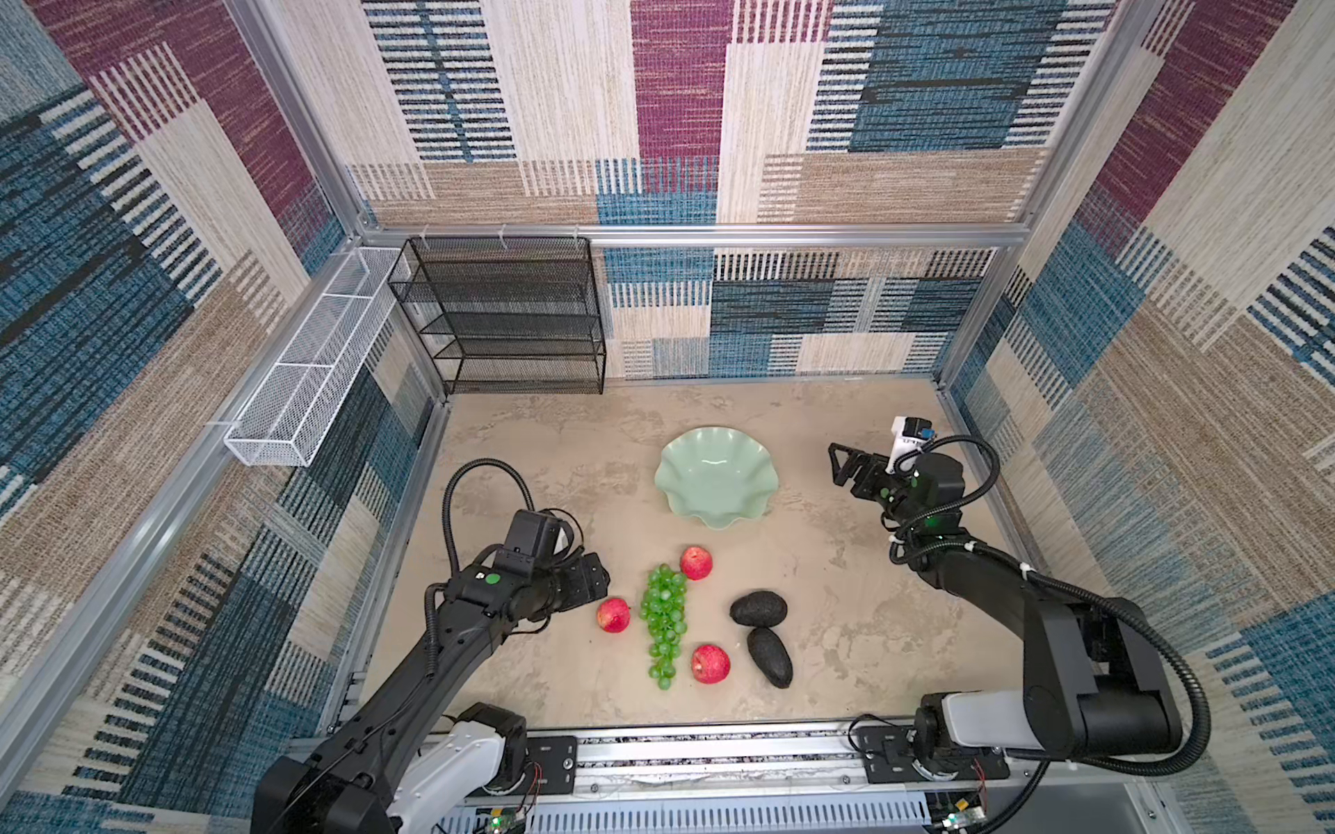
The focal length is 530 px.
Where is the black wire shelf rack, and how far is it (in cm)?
(495, 315), 112.9 cm
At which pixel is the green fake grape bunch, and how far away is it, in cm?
(664, 606), 85.1 cm
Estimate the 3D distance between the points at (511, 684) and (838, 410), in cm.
84.6
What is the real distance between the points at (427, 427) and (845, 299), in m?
0.978
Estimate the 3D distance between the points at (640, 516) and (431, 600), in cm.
53.8
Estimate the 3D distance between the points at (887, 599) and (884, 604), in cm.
1.2
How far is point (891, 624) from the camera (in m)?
0.878
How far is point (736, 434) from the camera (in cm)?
105.6
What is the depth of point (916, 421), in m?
0.782
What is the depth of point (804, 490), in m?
1.032
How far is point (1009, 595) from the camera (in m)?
0.535
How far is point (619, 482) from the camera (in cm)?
106.0
